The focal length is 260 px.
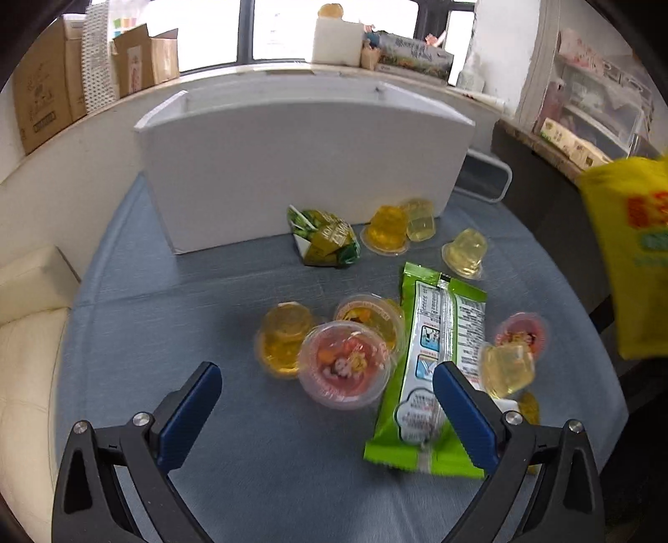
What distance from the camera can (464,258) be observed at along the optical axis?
0.689ft

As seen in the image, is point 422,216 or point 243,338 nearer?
point 243,338

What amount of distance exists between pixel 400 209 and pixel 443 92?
463 millimetres

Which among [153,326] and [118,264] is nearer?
[153,326]

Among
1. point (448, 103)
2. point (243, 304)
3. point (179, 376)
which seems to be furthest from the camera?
point (448, 103)

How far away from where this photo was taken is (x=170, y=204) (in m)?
0.16

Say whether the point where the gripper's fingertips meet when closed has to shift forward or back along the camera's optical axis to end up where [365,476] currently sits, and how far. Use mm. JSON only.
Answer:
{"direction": "back", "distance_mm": 19}

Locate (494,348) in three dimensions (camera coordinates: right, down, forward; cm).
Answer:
(11.3, 4.1, 14.6)

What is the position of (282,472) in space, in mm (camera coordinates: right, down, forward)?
(-25, 98, 110)

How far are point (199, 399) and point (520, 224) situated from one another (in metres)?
0.42

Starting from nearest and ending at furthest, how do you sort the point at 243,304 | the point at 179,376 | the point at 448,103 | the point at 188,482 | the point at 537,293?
the point at 188,482 < the point at 179,376 < the point at 243,304 < the point at 537,293 < the point at 448,103

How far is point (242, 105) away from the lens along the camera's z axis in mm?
124

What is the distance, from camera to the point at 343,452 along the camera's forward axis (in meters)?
0.12

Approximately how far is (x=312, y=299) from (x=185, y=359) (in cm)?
9.8

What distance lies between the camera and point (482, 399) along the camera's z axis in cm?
7.4

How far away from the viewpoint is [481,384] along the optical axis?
0.435 feet

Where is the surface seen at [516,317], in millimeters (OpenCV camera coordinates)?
(135, 20, 148)

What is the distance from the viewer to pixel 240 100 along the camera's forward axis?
25.9cm

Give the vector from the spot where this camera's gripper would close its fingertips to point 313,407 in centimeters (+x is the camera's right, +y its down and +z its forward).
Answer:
(-0.9, 3.3, 0.5)

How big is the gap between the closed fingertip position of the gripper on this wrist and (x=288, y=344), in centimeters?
2.7

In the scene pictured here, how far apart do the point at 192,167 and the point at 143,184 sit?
230 millimetres

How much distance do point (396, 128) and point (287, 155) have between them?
8.9cm

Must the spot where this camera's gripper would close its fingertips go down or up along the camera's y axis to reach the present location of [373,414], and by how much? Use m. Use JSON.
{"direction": "down", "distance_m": 0.038}

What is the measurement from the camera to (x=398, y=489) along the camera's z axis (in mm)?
106

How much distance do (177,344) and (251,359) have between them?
0.05m

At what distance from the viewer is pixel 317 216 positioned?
19.4cm

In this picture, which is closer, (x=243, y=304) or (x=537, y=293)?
(x=243, y=304)
